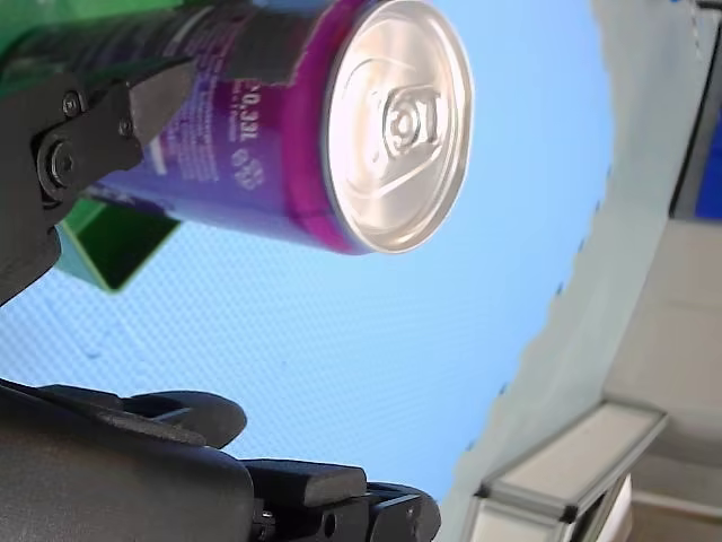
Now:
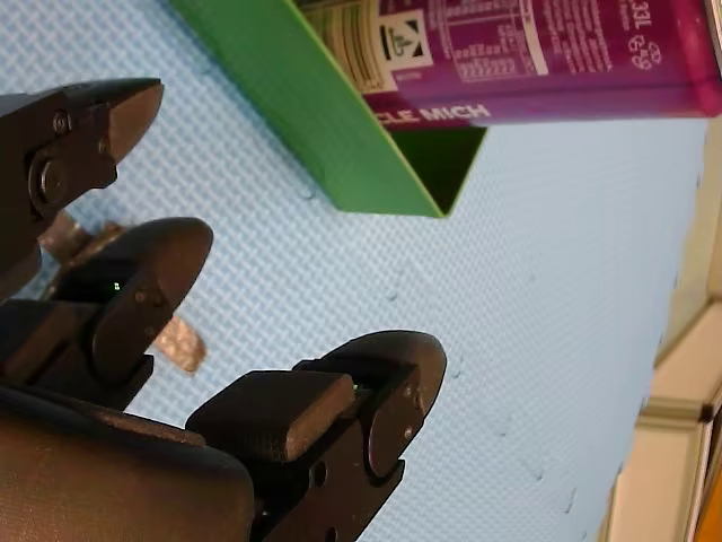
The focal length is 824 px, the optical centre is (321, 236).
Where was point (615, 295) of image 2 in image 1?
[439, 398]
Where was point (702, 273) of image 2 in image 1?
[598, 374]
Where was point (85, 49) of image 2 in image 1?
out of view
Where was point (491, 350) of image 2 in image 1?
[277, 432]
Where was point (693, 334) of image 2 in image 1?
[576, 432]
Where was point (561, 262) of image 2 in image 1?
[375, 360]
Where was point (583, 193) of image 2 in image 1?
[416, 296]
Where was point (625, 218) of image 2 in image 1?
[465, 325]
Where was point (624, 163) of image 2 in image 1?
[475, 270]
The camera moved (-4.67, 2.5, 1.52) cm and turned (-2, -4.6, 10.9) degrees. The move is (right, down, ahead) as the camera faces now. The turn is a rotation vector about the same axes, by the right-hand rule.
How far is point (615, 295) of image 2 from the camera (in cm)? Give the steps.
In image 1: (439, 398)
Lens distortion: too large to triangulate
Depth ≈ 41.8 cm
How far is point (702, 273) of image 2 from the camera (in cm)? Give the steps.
In image 1: (598, 374)
Lens distortion: too large to triangulate
Depth ≈ 124.0 cm
